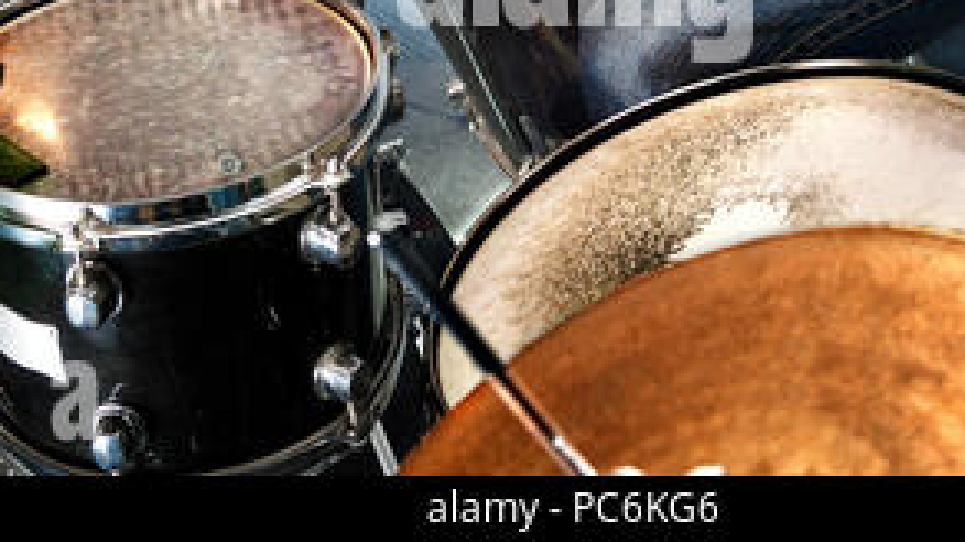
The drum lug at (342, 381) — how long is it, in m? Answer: 0.05 meters
